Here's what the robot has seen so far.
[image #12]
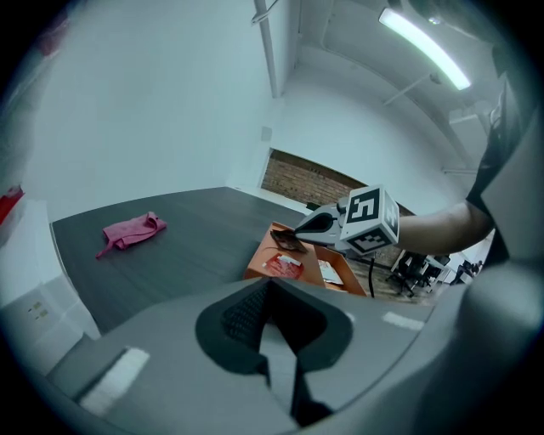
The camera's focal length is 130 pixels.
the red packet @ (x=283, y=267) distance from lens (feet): 0.7
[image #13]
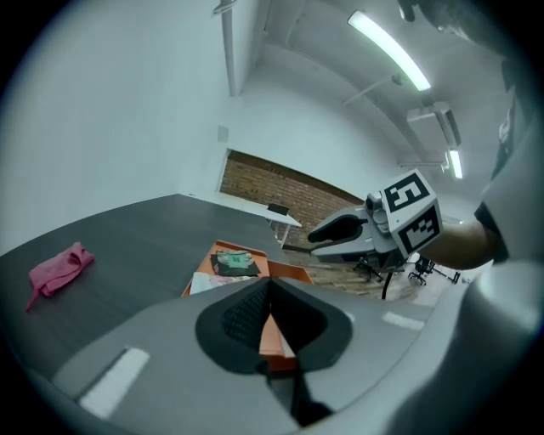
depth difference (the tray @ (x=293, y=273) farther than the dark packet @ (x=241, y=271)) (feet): 0.4
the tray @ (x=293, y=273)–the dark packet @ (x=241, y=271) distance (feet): 0.6
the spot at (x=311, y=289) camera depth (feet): 0.3
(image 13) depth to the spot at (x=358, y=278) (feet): 6.1
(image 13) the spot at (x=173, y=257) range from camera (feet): 0.9
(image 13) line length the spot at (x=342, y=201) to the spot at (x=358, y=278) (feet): 4.7
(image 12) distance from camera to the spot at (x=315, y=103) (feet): 4.7
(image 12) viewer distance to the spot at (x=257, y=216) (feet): 2.1
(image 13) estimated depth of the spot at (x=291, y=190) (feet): 6.6
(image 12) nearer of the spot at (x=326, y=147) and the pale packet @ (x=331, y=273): pale packet @ (x=331, y=273)
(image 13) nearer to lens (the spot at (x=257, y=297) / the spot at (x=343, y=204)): spot at (x=257, y=297)
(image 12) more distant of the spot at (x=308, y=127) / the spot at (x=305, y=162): spot at (x=305, y=162)
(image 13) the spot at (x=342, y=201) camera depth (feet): 7.3
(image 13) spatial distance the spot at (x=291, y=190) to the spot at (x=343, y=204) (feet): 3.6
